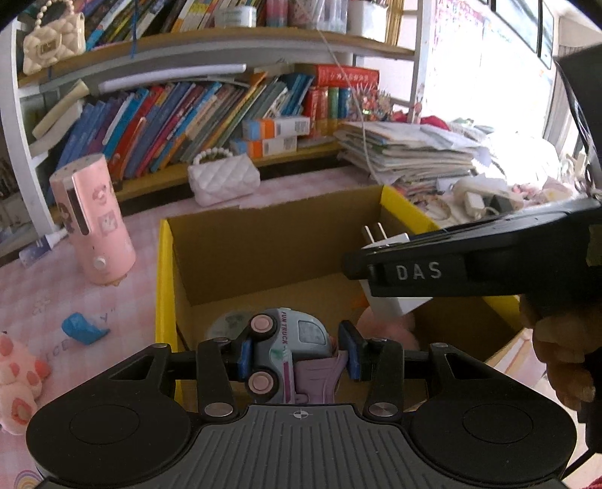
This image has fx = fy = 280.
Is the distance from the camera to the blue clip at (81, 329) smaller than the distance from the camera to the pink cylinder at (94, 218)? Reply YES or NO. YES
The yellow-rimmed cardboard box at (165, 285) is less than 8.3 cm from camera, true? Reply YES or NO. NO
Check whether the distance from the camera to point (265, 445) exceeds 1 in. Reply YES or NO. YES
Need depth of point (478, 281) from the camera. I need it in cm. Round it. approximately 8 cm
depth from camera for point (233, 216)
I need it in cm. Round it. approximately 26 cm
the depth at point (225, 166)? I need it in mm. approximately 494 mm
